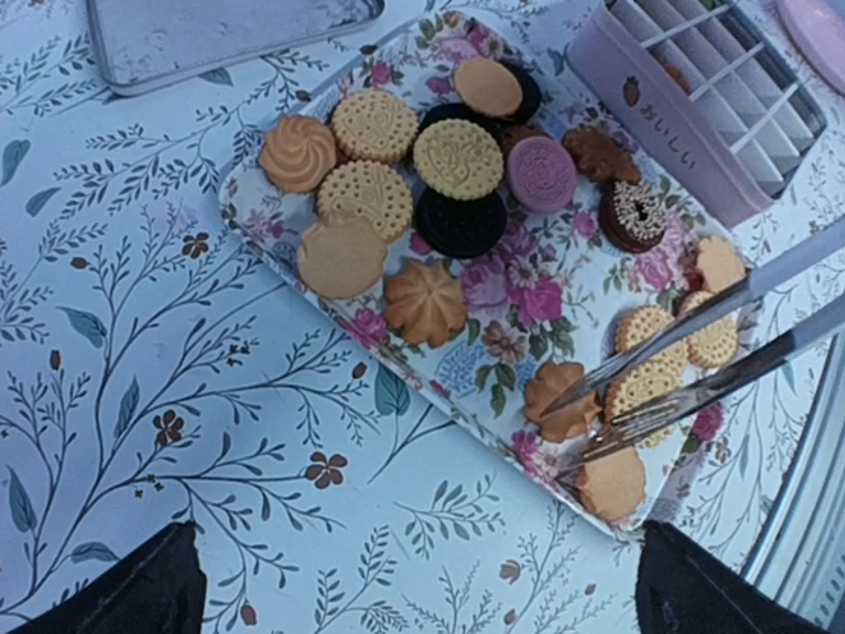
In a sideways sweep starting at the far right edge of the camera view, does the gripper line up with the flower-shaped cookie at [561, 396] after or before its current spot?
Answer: before
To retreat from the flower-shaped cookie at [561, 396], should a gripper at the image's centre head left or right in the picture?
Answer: left
